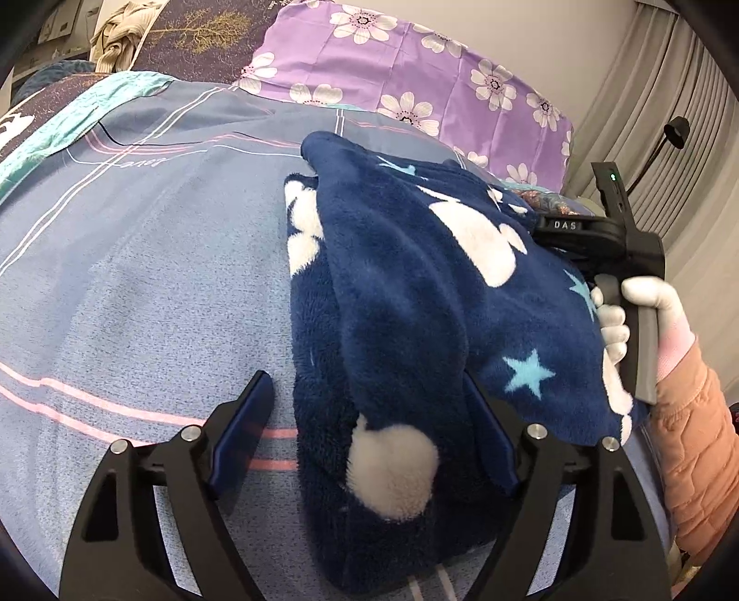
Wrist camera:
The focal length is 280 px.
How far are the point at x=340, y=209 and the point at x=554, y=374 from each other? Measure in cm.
12.9 cm
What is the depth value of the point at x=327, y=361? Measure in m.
0.105 m
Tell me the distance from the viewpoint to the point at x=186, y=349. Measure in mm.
106 mm
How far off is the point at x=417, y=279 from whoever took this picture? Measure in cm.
10.8 cm
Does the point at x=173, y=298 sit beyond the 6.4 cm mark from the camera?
yes
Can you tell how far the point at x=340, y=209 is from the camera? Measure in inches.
4.9 in
